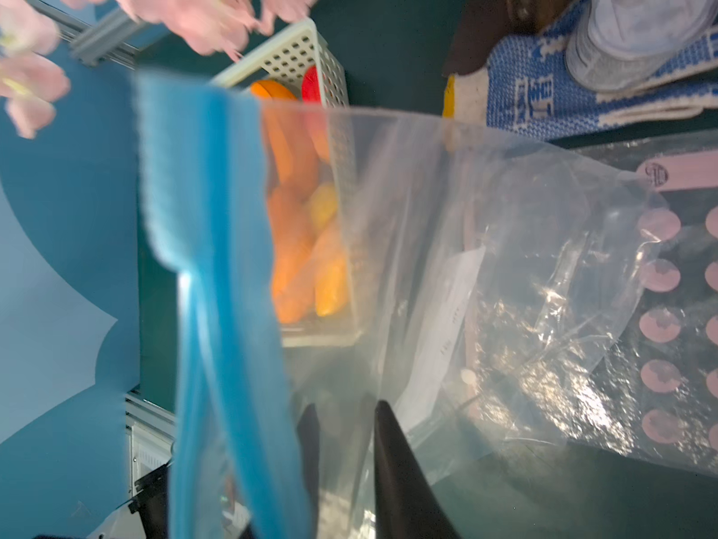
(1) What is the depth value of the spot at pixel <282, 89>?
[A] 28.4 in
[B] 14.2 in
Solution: [B] 14.2 in
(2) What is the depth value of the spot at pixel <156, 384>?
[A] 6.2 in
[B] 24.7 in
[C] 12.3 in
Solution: [B] 24.7 in
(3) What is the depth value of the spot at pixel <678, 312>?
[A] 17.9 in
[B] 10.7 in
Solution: [B] 10.7 in
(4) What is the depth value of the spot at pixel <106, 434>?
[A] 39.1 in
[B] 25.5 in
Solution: [B] 25.5 in
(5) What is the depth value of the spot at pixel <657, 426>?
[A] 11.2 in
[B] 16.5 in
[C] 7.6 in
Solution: [A] 11.2 in
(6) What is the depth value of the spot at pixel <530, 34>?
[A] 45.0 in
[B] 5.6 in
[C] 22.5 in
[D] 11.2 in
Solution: [D] 11.2 in
